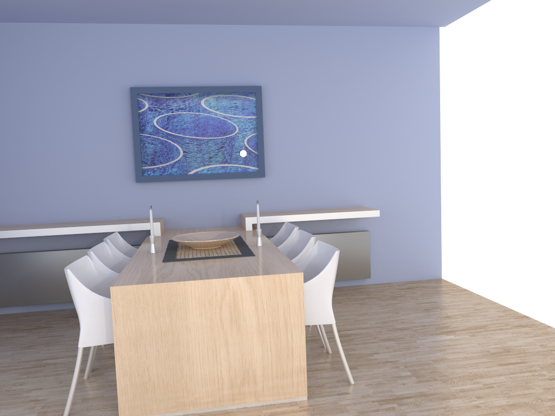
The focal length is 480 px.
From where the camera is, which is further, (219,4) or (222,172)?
(222,172)

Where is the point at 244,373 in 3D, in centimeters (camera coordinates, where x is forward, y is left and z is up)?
(259, 18, -89)

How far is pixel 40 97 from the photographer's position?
4.47 meters

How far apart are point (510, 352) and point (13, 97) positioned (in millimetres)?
4619

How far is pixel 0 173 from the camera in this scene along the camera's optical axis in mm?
4467

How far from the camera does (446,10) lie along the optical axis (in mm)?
4519

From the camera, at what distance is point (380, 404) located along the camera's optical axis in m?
2.57

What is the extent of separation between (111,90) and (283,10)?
5.83 ft

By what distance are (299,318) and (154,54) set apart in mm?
3161

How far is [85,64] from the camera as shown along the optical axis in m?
4.52

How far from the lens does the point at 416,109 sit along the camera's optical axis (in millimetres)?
5091

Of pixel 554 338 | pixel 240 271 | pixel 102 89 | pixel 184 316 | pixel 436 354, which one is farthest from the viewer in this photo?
pixel 102 89

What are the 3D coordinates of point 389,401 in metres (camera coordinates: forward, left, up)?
(2.61, -0.61, -1.05)

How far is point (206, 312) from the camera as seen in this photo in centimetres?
253

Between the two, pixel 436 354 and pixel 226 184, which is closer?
pixel 436 354

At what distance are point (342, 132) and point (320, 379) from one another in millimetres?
2786

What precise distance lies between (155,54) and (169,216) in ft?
5.14

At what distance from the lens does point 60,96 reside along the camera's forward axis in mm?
4500

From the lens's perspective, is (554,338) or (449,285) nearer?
(554,338)

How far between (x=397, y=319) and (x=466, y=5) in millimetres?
2900

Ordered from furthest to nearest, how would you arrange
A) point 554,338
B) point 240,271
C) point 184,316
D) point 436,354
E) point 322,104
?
point 322,104, point 554,338, point 436,354, point 240,271, point 184,316

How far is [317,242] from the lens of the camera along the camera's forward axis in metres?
3.21

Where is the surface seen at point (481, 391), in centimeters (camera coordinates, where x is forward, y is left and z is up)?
(268, -114, -102)
